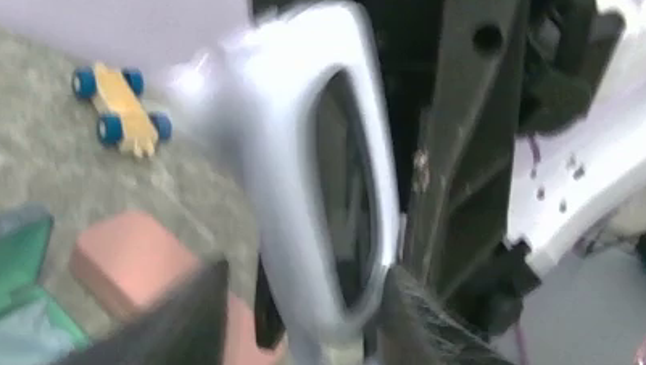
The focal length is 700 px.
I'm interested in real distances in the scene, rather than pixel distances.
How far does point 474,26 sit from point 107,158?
19.30 inches

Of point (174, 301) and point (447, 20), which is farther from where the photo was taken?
point (447, 20)

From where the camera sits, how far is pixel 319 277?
13.1 cm

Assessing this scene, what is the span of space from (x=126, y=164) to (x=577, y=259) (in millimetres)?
541

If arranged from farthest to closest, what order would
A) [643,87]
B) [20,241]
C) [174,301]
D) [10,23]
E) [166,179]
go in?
[10,23], [166,179], [643,87], [20,241], [174,301]

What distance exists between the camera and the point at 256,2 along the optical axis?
0.19m

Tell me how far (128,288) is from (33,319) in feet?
0.21

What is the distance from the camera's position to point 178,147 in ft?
2.18

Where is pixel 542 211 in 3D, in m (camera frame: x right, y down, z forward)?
(0.151, 0.020, 0.477)

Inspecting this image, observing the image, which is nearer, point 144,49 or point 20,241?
point 20,241

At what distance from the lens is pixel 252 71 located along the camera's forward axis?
0.386ft

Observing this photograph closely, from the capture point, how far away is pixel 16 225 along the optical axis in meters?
0.41

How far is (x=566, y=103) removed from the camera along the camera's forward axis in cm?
31.6

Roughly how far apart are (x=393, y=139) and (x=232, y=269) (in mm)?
387

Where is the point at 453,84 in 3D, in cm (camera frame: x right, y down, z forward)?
(3.2, -2.4, 17.2)

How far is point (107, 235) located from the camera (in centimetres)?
50.3

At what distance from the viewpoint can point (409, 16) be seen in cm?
20.1

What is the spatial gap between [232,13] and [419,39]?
53.5 cm

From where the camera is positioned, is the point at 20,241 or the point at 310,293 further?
the point at 20,241

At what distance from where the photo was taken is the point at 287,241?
12.7 cm

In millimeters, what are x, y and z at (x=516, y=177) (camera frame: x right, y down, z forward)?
(135, -3, 486)

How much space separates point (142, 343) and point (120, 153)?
1.808 feet

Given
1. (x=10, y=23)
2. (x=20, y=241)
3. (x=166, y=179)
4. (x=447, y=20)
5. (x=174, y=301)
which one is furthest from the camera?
(x=10, y=23)
